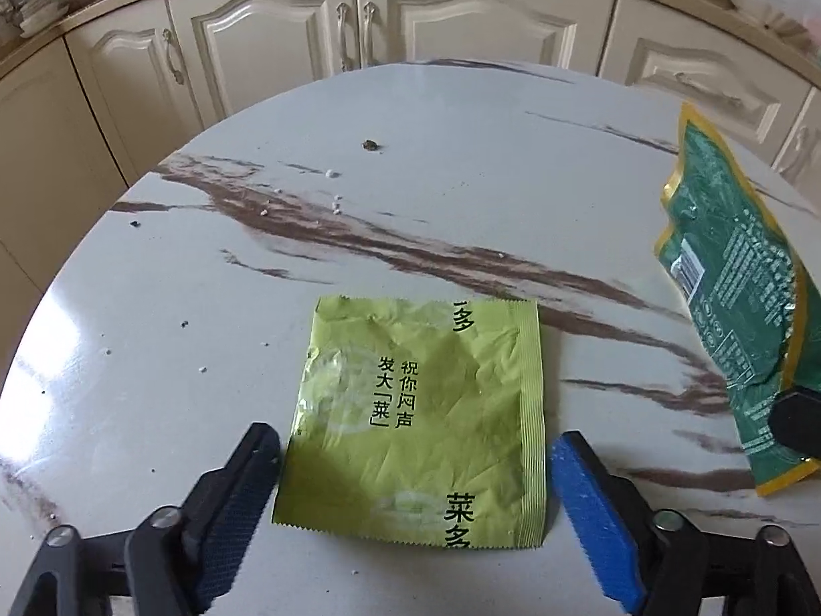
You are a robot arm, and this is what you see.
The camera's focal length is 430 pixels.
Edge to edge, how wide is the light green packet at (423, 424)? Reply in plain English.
Somewhere near 7.6 cm.
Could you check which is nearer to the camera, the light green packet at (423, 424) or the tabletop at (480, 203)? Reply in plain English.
Going with the light green packet.
